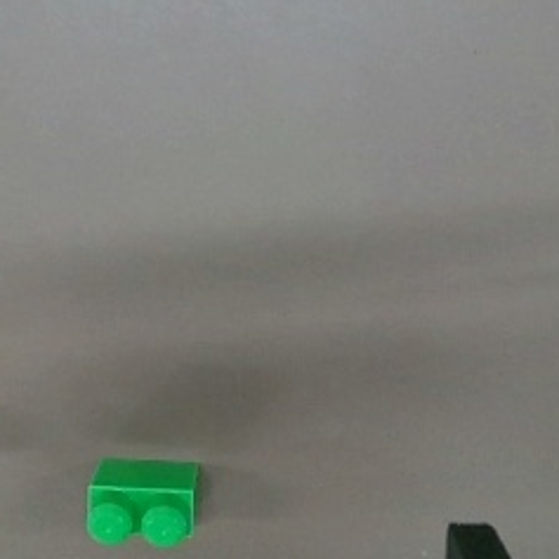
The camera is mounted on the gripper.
width (the green brick at <149, 505>): 0.064 metres.
